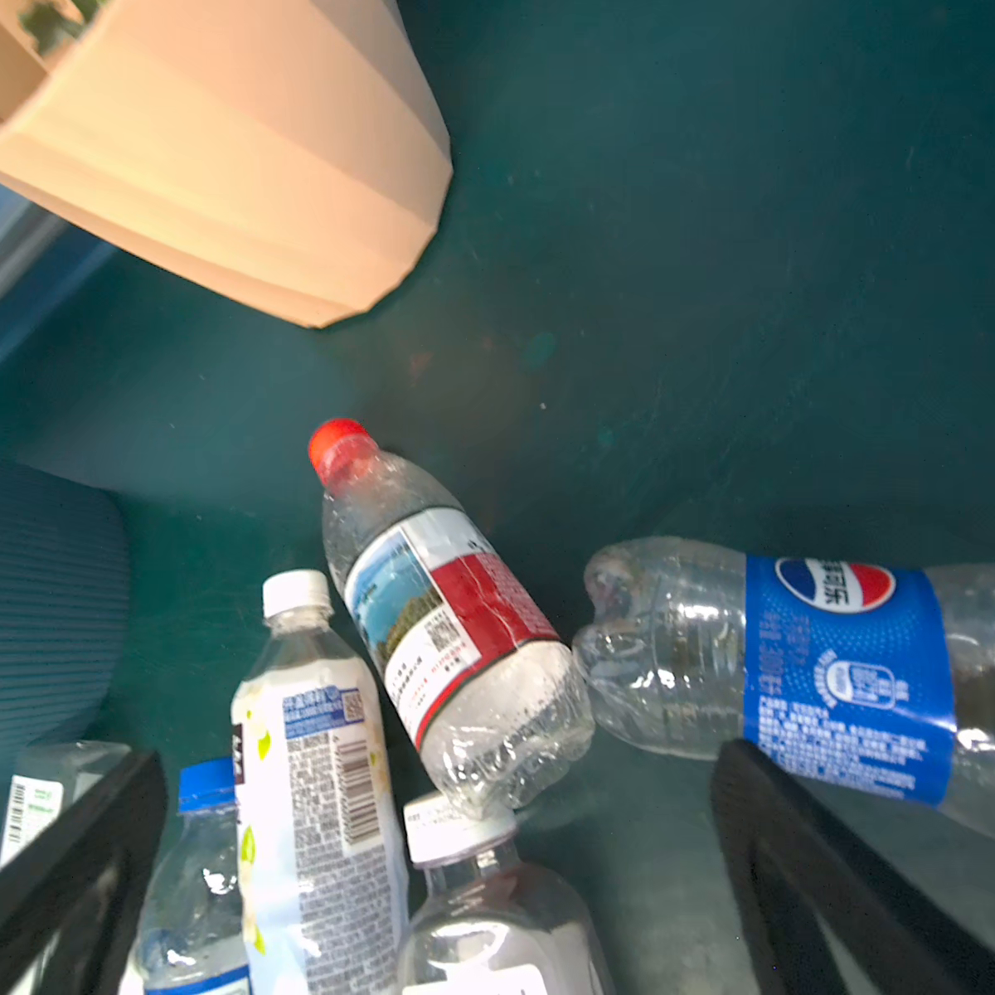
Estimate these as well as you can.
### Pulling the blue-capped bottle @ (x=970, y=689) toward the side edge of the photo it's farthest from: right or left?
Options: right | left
left

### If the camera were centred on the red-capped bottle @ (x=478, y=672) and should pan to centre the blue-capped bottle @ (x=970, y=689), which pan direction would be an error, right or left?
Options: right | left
left

